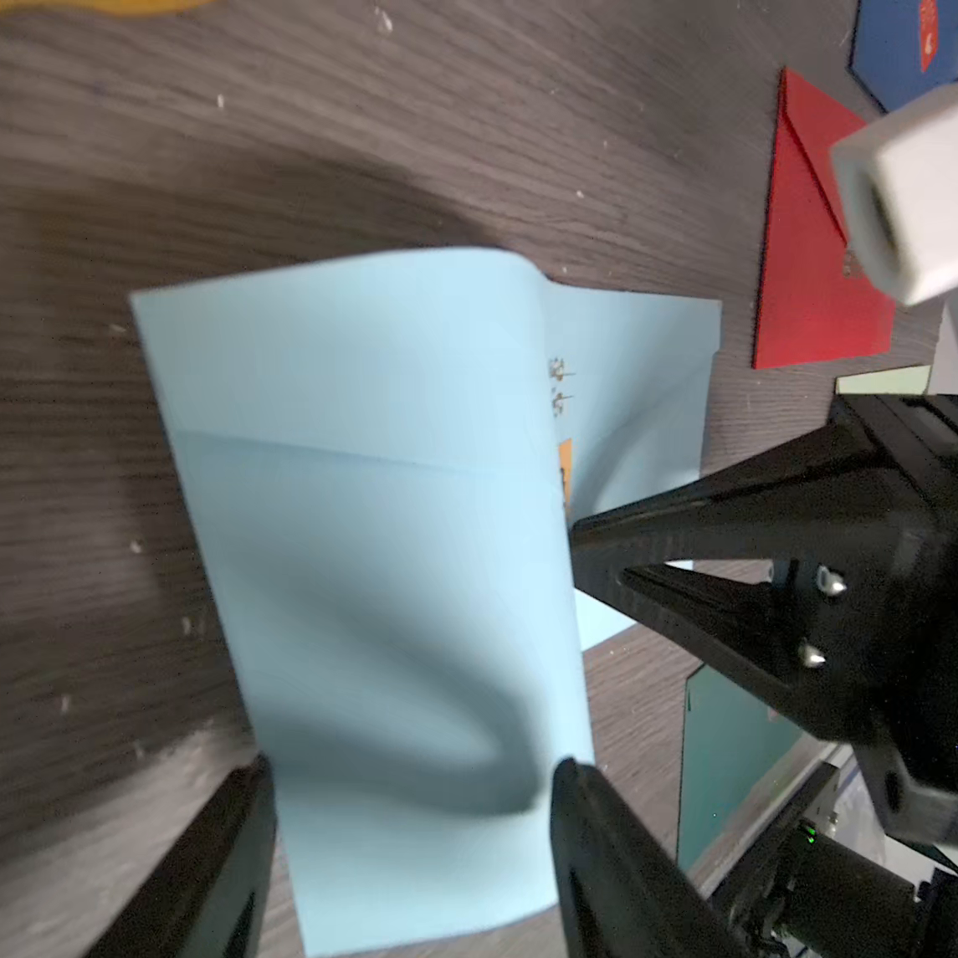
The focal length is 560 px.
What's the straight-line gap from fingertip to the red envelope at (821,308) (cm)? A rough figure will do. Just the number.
31
